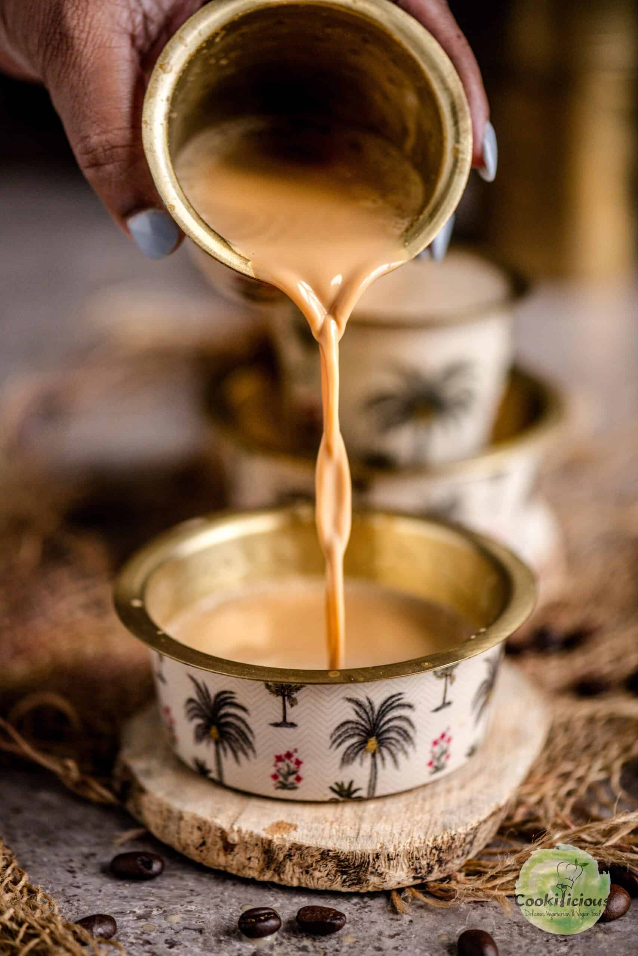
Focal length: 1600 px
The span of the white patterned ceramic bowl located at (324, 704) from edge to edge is 3.4 inches.
